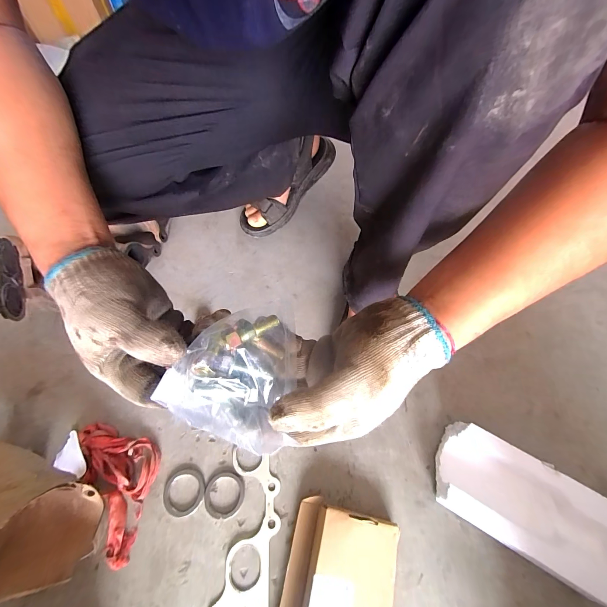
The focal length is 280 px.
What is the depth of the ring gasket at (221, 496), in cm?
39.9
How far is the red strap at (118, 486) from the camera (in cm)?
39.9
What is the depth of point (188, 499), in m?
0.396
